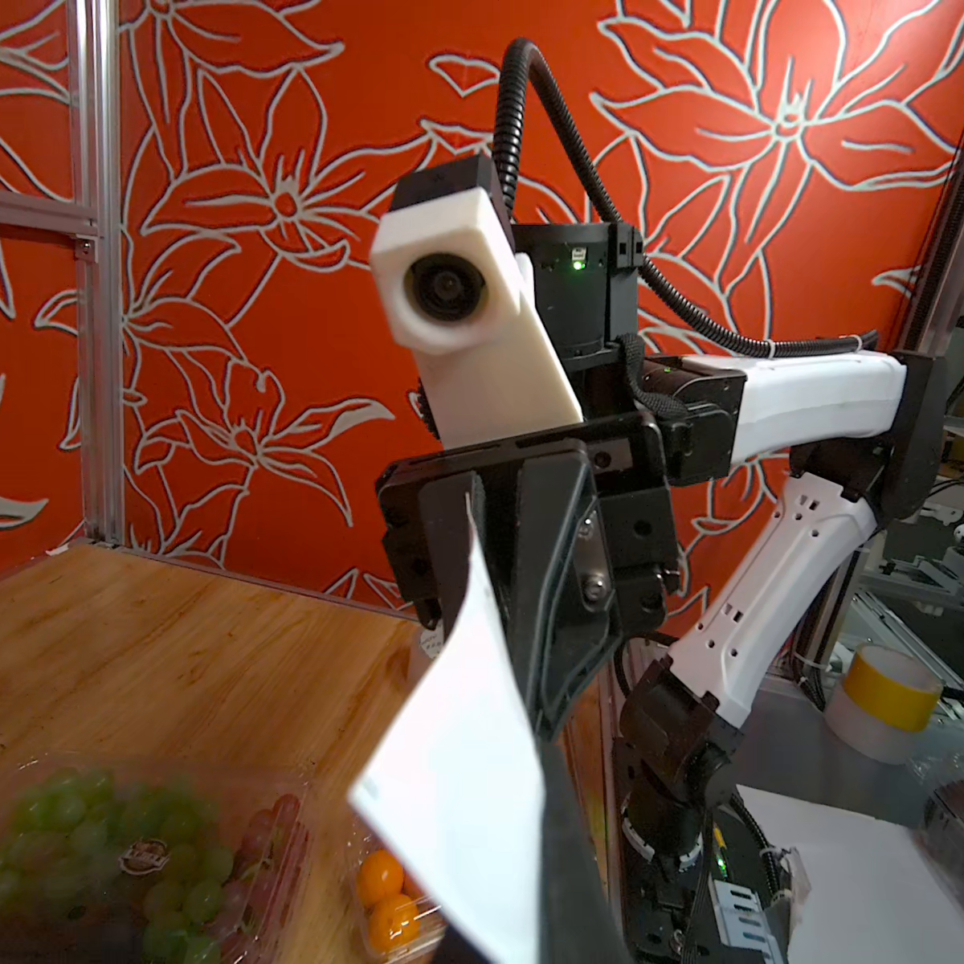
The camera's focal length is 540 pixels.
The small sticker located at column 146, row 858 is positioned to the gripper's left.
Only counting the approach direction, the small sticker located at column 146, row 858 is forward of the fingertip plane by 11.9 centimetres.
